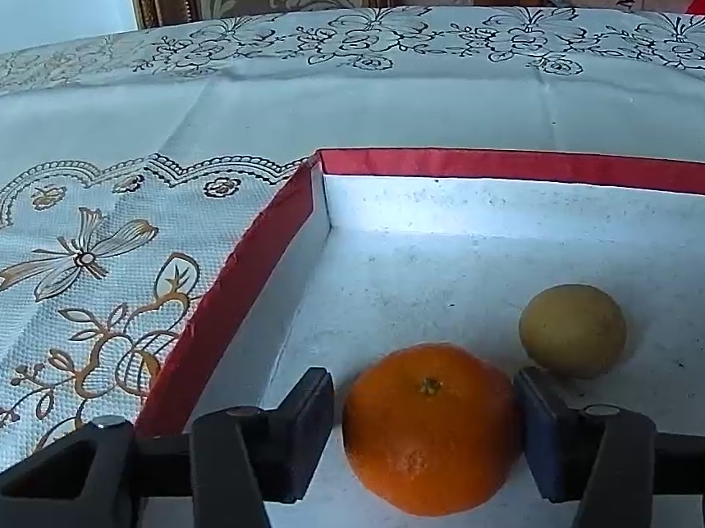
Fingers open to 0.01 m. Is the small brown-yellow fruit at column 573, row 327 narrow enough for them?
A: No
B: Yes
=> A: No
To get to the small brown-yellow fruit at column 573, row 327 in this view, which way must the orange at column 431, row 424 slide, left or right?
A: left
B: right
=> B: right
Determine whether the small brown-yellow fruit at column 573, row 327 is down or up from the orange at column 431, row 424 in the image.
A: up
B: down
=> A: up
